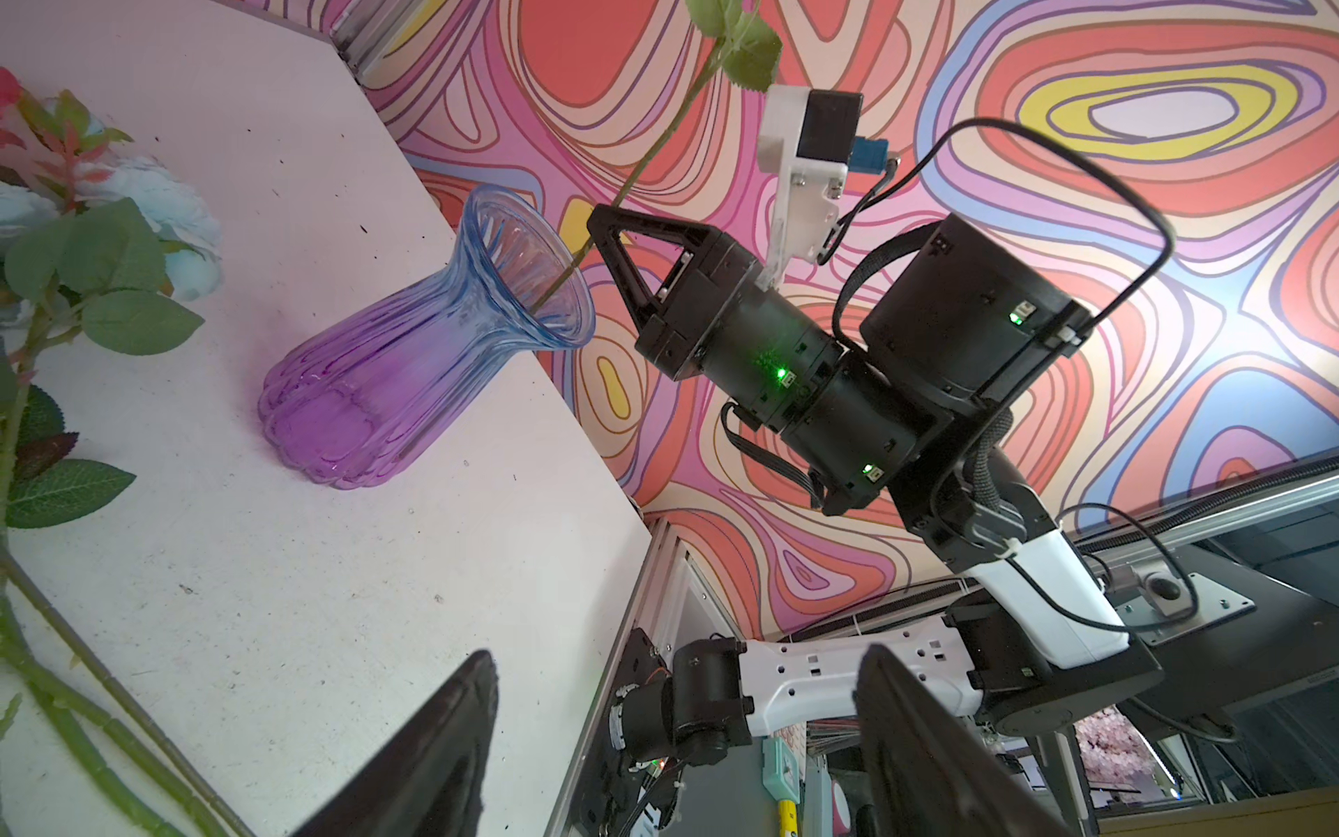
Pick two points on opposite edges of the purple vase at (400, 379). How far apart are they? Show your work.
Physical size ≈ 22.6 cm
Edge pixels: (299, 469), (560, 239)
Size in pixels = √((560 − 299)² + (469 − 239)²) = 348 px
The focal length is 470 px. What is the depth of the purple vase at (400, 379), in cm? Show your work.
Depth = focal length × physical size / size in pixels = 470 × 22.6 / 348 = 30.5 cm
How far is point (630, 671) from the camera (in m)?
0.52
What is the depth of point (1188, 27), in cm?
44.8
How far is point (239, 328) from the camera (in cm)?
33.3
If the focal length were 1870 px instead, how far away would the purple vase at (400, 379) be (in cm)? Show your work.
Depth = focal length × physical size / size in pixels = 1870 × 22.6 / 348 = 121.4 cm
